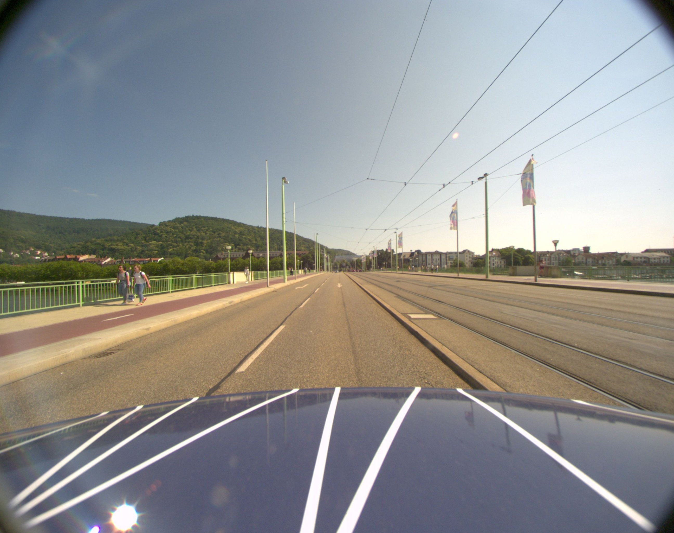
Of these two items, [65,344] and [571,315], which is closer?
[65,344]

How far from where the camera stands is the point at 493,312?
299 inches

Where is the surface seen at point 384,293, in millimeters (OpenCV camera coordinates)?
(2645, 1395, 13672)

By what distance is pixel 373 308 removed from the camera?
9388 mm

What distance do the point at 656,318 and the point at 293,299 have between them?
1311 cm

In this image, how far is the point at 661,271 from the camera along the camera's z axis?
14652 mm

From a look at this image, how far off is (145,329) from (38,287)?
527 centimetres

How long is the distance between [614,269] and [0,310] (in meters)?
31.8

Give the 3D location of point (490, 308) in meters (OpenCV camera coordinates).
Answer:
(5.40, 1.40, 8.38)

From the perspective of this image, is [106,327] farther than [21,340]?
Yes

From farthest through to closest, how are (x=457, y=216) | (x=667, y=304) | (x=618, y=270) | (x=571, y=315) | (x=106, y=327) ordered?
(x=457, y=216) > (x=618, y=270) > (x=667, y=304) > (x=571, y=315) > (x=106, y=327)

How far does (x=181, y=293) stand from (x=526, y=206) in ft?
82.2

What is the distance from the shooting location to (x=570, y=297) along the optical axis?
11.6m

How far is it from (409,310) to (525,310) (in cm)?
371

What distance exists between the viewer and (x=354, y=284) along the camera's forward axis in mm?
21933

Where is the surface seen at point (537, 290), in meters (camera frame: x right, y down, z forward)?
(12.41, 1.33, 14.75)

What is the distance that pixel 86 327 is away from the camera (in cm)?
670

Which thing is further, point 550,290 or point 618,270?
point 618,270

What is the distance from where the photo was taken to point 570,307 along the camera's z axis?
26.6ft

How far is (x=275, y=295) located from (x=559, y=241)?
25243 mm

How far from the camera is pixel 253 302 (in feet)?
40.4

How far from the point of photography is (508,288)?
629 inches

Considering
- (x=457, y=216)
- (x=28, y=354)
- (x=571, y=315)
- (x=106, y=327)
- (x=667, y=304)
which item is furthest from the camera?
(x=457, y=216)
